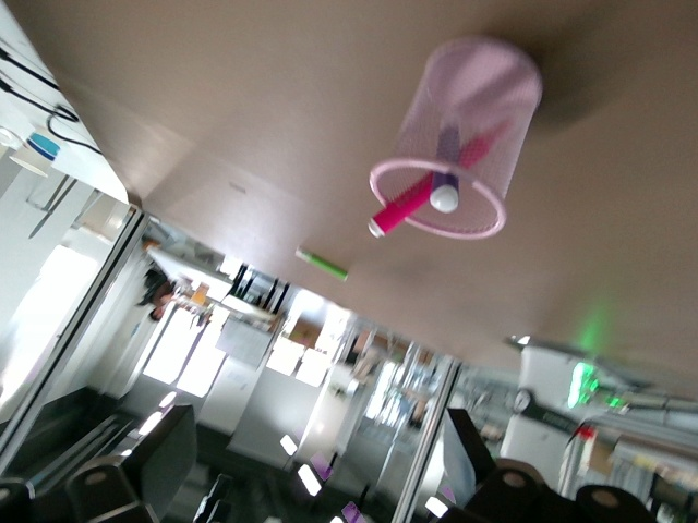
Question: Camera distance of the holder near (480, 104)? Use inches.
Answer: 10.1 inches.

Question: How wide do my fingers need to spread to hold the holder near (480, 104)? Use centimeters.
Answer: 7.6 centimeters.

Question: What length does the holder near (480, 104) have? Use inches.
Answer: 5.1 inches.

